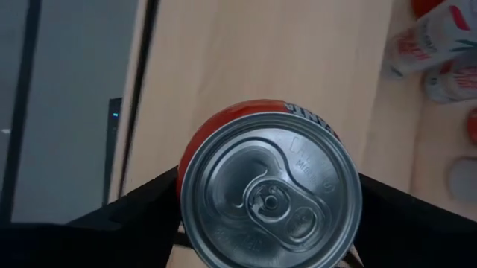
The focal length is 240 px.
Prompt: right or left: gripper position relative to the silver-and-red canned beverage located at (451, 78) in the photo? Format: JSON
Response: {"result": "left"}

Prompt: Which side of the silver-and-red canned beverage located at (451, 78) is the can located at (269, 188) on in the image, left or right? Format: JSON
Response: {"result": "left"}

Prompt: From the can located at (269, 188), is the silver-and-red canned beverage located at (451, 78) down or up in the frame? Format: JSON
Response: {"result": "up"}

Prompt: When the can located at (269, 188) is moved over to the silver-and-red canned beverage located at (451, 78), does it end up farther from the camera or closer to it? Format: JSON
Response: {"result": "farther"}

